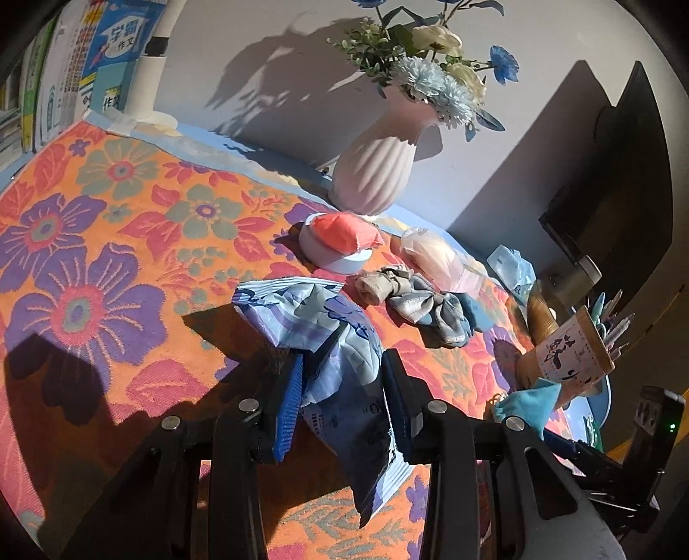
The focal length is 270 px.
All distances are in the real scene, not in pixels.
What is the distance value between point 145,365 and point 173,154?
0.243 meters

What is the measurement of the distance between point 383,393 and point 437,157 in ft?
1.438

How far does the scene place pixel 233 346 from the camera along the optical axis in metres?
0.139

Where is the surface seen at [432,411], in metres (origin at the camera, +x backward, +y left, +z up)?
(-0.073, -0.028, -0.039)

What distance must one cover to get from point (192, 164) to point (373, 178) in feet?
0.673

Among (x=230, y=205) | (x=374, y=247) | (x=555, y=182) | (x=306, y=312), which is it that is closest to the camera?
(x=306, y=312)

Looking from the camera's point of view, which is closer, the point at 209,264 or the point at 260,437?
the point at 260,437

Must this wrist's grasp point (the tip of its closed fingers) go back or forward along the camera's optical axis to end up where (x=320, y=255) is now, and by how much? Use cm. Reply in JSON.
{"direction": "forward", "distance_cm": 8.6}

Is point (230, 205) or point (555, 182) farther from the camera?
point (555, 182)

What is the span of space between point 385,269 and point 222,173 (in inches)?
7.88

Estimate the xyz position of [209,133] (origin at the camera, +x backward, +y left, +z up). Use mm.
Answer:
(-330, 211, 245)

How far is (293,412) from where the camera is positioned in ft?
0.287

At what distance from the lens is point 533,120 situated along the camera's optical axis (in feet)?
1.089

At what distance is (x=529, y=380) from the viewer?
0.248 metres

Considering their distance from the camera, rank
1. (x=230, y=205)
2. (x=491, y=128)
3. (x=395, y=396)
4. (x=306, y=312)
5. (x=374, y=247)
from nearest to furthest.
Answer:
(x=395, y=396) < (x=306, y=312) < (x=230, y=205) < (x=374, y=247) < (x=491, y=128)

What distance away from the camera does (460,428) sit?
0.208 ft

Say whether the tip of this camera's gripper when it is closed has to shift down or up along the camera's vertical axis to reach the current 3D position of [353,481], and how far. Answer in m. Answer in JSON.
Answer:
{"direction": "down", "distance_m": 0.046}

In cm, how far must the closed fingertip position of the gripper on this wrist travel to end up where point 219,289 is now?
9.1

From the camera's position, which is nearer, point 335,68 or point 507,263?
point 335,68

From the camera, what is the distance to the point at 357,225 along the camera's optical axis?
20.4 cm

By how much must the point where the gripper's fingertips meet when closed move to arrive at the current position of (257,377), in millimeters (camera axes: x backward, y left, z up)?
(-4, 46, -15)

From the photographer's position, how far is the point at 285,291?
119 millimetres

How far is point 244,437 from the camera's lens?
0.200ft

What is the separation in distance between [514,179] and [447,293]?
38.9 cm

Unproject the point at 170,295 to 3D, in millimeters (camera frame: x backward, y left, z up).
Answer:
(-136, 104, -5)

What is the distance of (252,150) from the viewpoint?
0.350m

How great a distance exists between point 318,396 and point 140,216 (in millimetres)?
186
